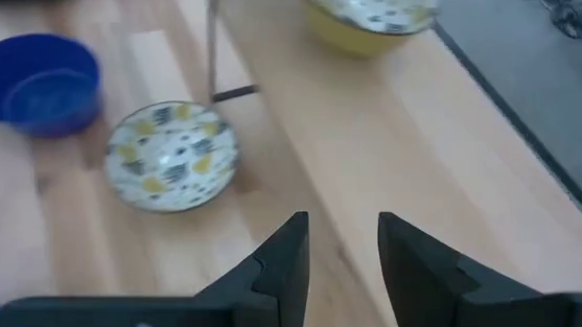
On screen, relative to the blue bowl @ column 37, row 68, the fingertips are lower.
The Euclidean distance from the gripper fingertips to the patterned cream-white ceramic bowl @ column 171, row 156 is 12 inches.
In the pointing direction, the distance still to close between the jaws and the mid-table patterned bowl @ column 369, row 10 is 9 inches.
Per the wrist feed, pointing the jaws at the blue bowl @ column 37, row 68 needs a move up.
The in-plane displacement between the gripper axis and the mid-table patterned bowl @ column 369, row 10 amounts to 1 inch right and 3 inches up.
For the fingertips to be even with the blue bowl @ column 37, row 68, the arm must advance 12 inches.
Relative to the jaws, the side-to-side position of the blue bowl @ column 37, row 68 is 13 inches left.
